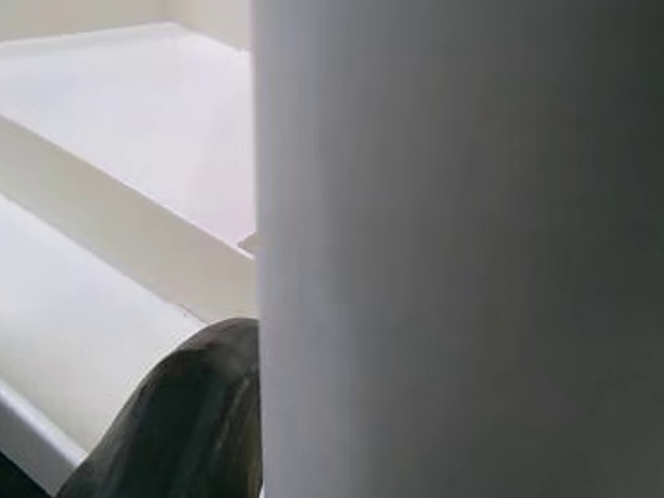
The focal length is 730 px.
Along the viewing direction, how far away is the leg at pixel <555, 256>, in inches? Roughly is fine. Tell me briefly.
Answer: Looks like 2 in.
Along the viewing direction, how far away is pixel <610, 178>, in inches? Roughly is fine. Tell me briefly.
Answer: Looks like 2 in.
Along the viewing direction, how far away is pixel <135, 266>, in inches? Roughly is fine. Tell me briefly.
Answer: Looks like 7 in.
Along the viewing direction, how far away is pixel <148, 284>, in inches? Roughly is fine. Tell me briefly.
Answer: Looks like 7 in.
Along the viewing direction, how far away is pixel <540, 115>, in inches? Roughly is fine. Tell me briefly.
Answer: Looks like 2 in.
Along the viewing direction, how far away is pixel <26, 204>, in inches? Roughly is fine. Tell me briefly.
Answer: Looks like 8 in.
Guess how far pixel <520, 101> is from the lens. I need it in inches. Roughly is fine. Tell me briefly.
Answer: Its depth is about 2 in.
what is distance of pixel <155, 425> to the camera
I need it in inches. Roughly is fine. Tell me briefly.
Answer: It's 3 in away.
